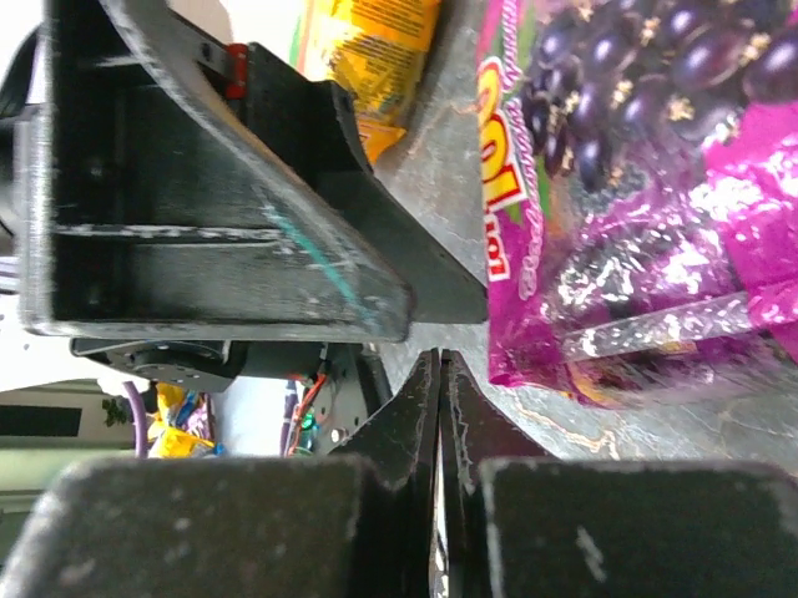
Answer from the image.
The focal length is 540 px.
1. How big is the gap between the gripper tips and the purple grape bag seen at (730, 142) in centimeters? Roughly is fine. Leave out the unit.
9
